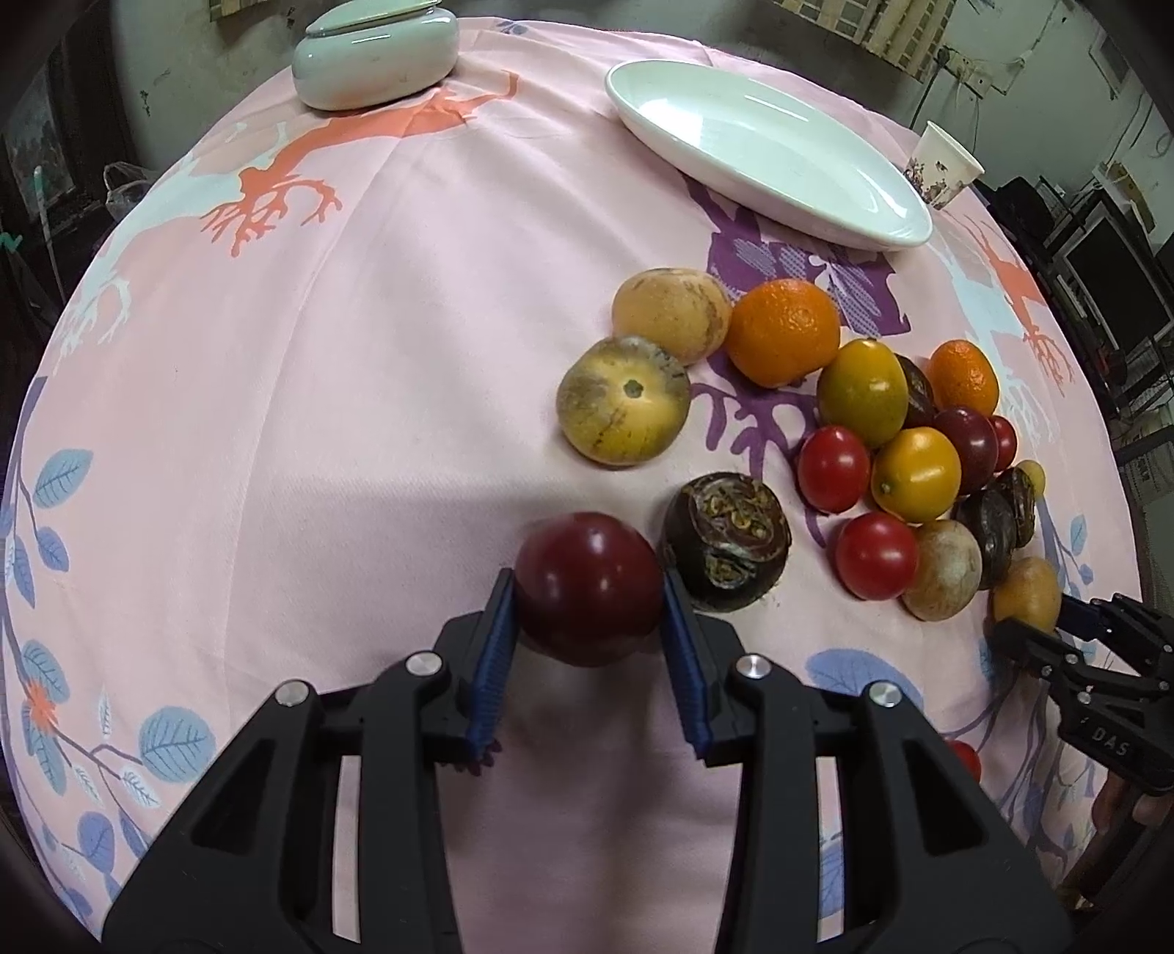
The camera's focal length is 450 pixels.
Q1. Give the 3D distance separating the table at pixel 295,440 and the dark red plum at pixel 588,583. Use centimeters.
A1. ~10.9 cm

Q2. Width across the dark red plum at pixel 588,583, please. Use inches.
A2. ~1.4 in

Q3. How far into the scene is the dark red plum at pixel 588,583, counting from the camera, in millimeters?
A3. ~95 mm

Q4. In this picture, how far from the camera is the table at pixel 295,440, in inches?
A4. ~5.1 in

